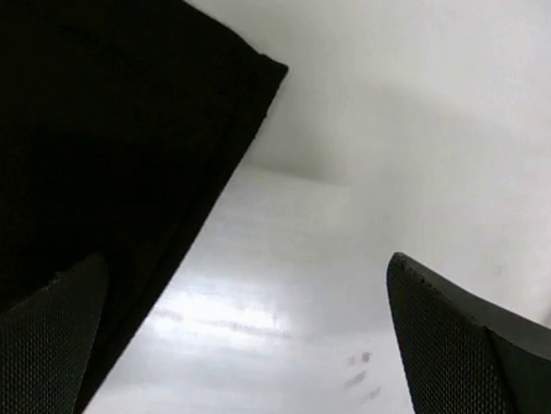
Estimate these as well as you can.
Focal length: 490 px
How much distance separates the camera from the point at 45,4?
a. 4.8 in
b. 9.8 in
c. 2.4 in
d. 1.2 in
a. 4.8 in
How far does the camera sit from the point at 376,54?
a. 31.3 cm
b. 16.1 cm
b. 16.1 cm
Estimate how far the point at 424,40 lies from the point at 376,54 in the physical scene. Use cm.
1.9 cm
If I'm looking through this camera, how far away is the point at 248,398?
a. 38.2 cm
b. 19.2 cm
b. 19.2 cm
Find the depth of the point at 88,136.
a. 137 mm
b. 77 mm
a. 137 mm
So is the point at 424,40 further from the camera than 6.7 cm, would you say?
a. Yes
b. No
a. Yes
